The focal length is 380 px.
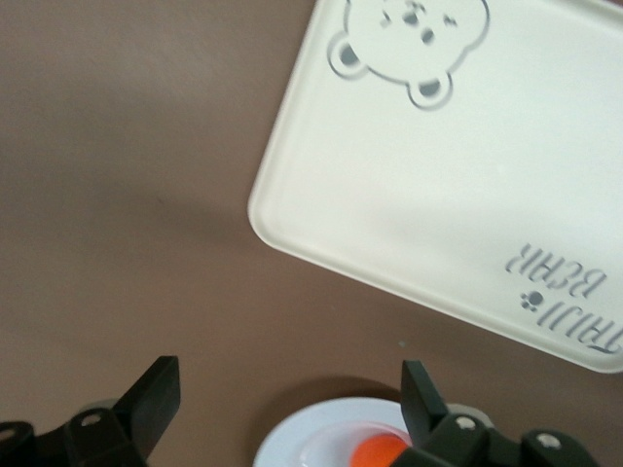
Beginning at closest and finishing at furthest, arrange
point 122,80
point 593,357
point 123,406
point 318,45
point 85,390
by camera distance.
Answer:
1. point 123,406
2. point 318,45
3. point 122,80
4. point 593,357
5. point 85,390

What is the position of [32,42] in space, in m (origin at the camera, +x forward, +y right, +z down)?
(0.322, -0.242, -0.168)

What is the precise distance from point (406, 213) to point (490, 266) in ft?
0.294

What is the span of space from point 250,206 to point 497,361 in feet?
0.907

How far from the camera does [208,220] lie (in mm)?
349

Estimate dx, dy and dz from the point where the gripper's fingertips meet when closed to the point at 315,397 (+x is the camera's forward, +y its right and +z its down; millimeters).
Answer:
(223, 12, 102)

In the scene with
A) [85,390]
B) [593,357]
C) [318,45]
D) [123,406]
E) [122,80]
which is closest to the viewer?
[123,406]

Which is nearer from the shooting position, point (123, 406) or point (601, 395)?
point (123, 406)

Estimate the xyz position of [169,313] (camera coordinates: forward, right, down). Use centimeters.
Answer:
(37.7, -14.5, 7.6)

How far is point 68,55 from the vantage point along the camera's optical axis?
32.2 centimetres

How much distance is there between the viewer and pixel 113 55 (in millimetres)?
319

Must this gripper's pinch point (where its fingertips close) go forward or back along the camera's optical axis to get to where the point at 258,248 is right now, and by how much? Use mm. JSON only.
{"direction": "forward", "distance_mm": 187}

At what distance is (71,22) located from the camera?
0.315 metres

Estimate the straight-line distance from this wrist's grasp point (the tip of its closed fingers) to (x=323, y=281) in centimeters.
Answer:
19.2

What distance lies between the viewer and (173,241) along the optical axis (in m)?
0.357

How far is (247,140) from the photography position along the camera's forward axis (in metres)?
0.328

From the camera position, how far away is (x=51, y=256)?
37.1 cm

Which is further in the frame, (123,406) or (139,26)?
(139,26)

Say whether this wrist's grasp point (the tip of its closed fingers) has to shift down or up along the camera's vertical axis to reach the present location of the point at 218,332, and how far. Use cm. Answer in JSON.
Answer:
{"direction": "down", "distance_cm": 3.2}

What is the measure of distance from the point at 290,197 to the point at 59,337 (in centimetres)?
29.0

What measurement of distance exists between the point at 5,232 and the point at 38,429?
0.232m

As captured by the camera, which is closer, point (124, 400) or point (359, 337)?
point (124, 400)

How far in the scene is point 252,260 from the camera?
0.355 m

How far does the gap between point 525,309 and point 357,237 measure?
16.7cm

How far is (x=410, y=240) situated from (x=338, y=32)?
7.20 inches

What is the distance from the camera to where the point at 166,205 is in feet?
1.144

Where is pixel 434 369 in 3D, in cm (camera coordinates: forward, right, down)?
(36.8, 11.7, 12.9)
